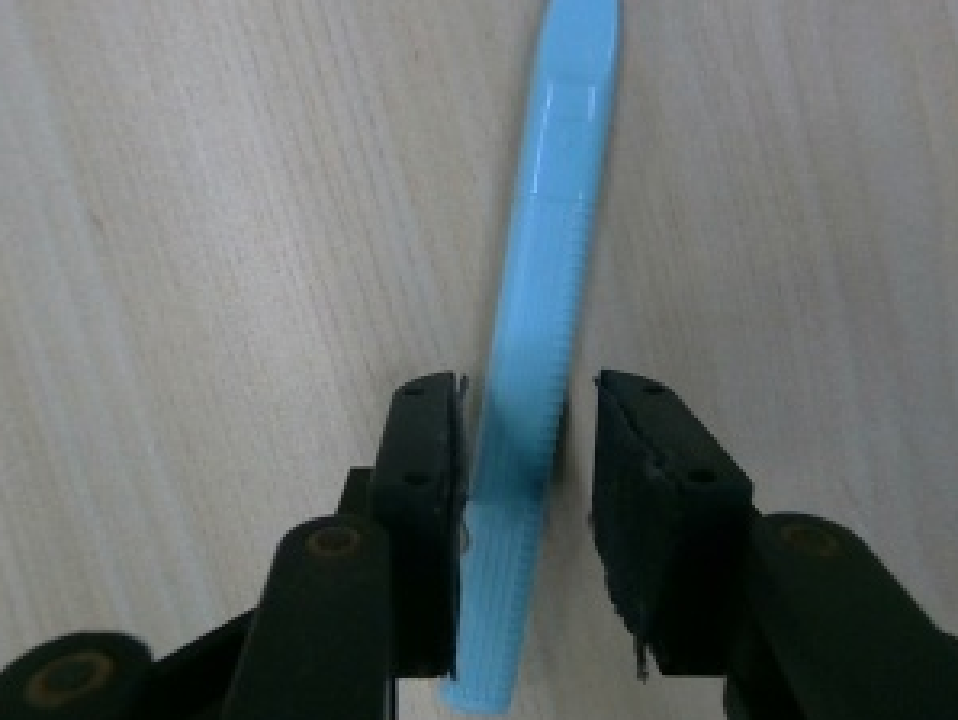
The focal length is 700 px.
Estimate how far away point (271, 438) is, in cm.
11.8
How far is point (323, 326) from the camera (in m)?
0.116
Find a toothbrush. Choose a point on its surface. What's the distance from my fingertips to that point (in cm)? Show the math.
Where the fingertips would meet: pixel (532, 425), depth ≈ 11.4 cm
Toothbrush: pixel (564, 133), depth ≈ 10.6 cm
Forward = object depth − fingertip depth = 10.6 − 11.4 = -0.8 cm
Right of the fingertips ≈ 0.4 cm
Down from the fingertips ≈ -4.5 cm
Straight-line distance = √(forward² + right² + down²) = √((-0.8)² + 0.4² + (-4.5)²) = 4.6 cm
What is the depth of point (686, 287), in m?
0.116
